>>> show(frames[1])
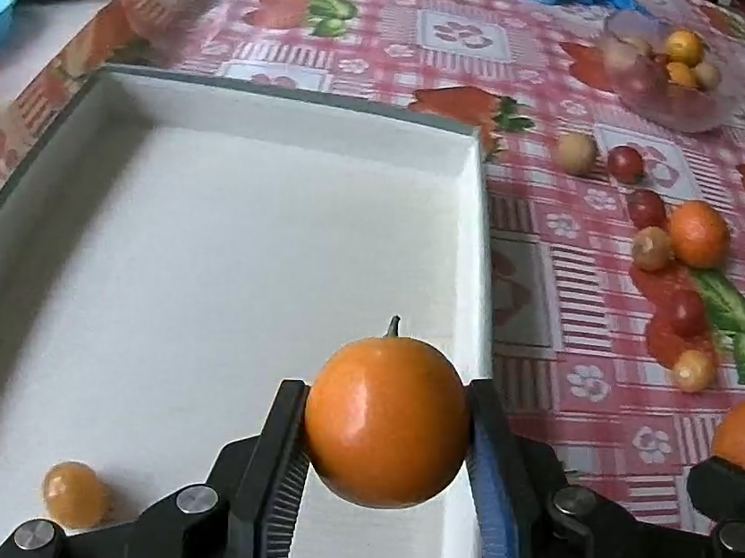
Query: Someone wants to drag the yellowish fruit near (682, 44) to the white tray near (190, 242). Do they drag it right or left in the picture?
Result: Left.
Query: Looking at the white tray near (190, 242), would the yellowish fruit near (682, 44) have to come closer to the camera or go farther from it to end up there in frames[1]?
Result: Closer.
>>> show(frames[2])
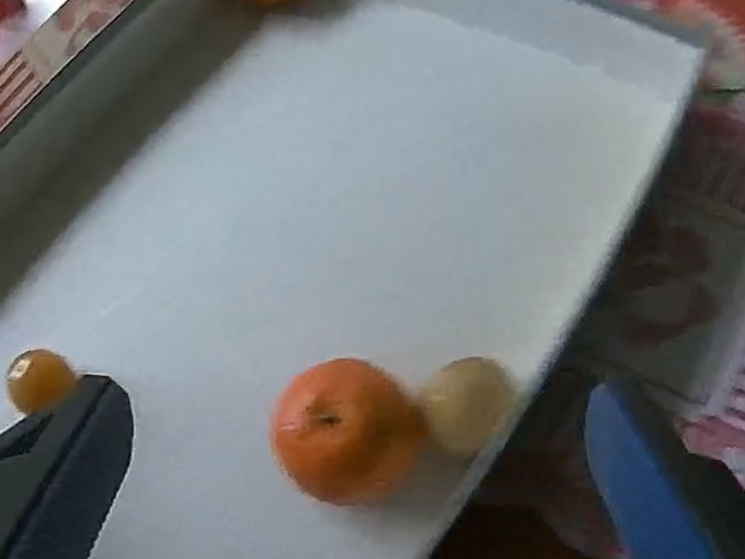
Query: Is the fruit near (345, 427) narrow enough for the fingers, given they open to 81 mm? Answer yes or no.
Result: Yes.
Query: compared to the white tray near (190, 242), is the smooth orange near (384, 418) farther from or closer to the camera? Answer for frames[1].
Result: Closer.
